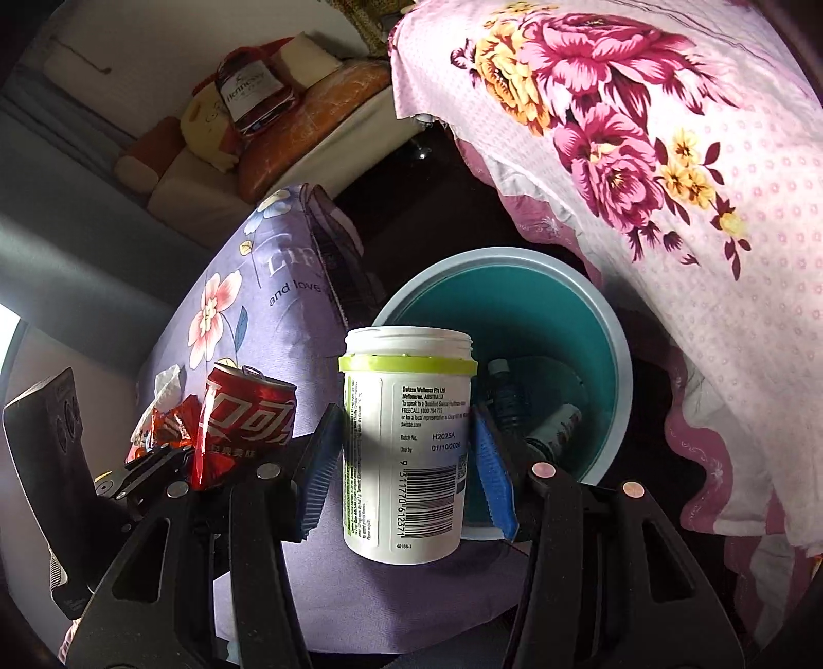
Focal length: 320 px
[INFO] estimated 3D distance, the can at pixel [247, 417] to the small container at pixel [558, 427]: 13.3 in
[INFO] estimated 3D distance, the teal bin at pixel [602, 318] to the dark bottle at pixel [506, 397]: 9.4 in
[INFO] depth to the teal bin: 7.7 in
[INFO] the white supplement tub width estimate: 1.8 in
